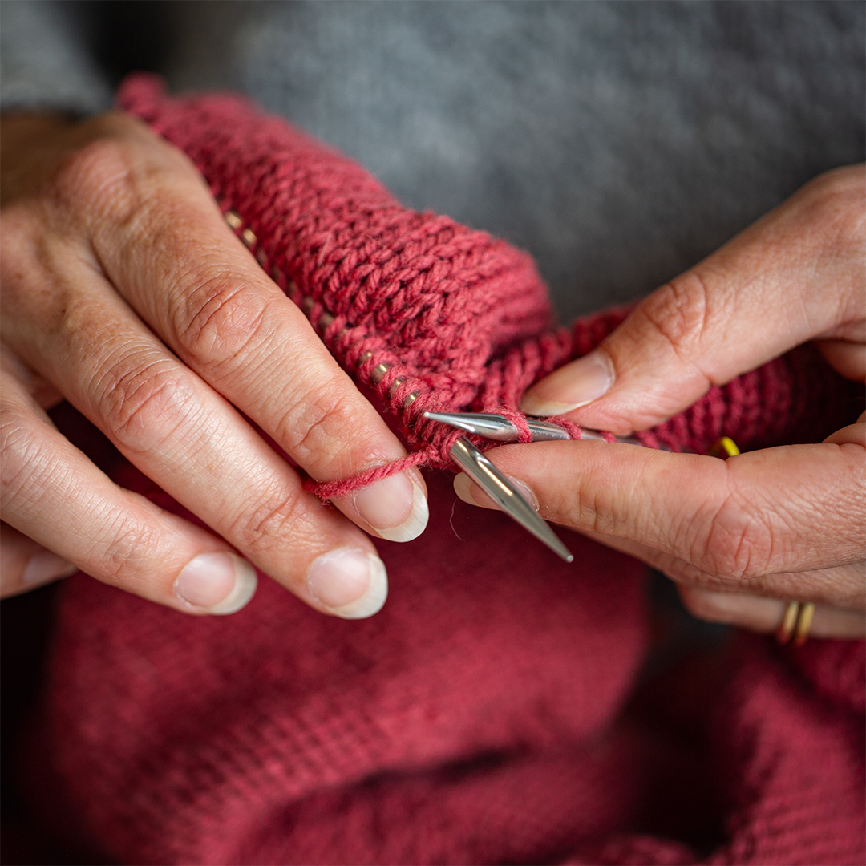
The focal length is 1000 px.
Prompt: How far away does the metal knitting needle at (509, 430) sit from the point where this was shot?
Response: about 21.0 centimetres

